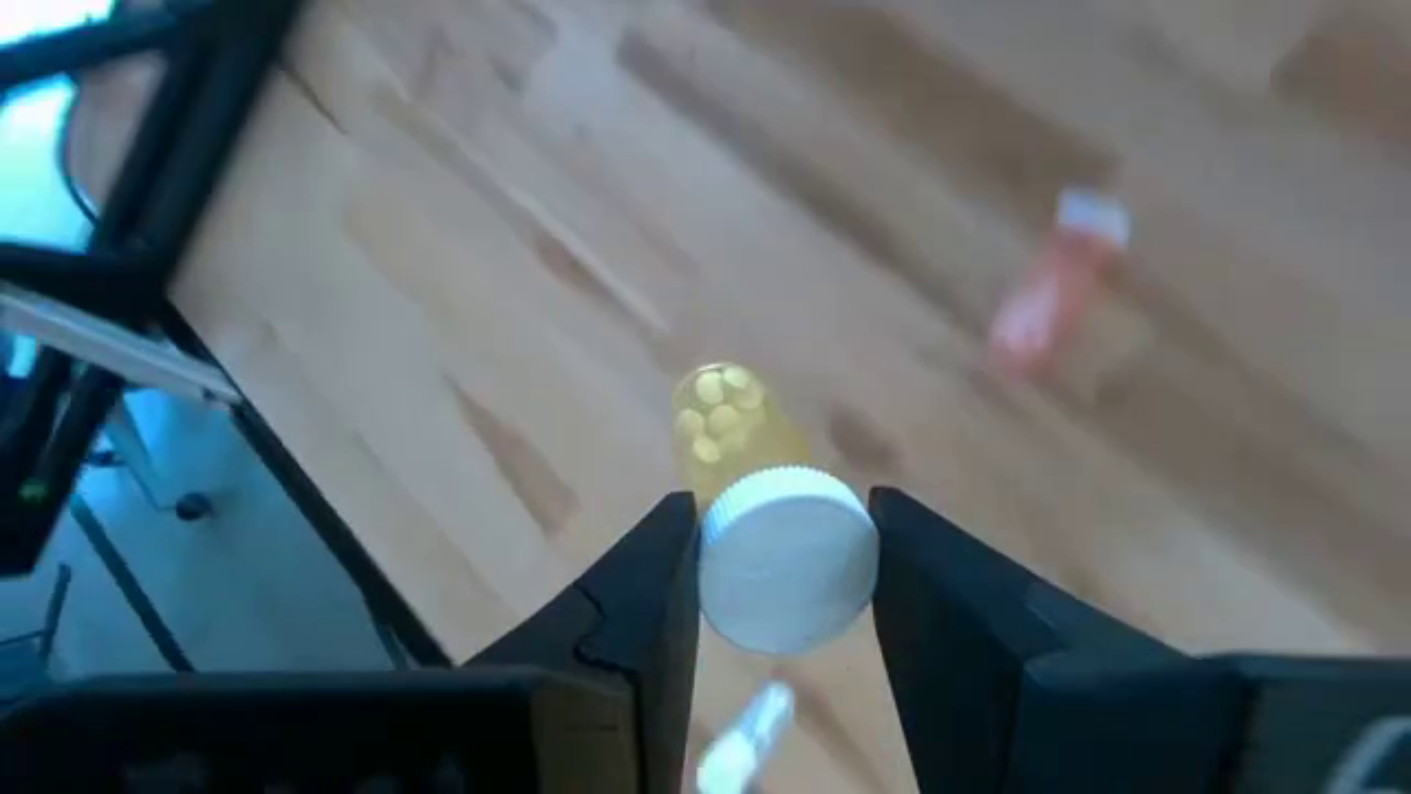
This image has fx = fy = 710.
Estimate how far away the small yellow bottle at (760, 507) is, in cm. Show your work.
Actual size ≈ 2.1 cm
Edge pixels: (702, 517), (852, 492)
Size in the image = √((852 - 702)² + (517 - 492)²) = 152 px
Distance from the camera = focal length × actual size / size in the image = 710 × 2.1 / 152 = 9.8 cm
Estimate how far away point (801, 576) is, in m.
0.096
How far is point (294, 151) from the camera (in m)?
0.454
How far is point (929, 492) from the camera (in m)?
0.304
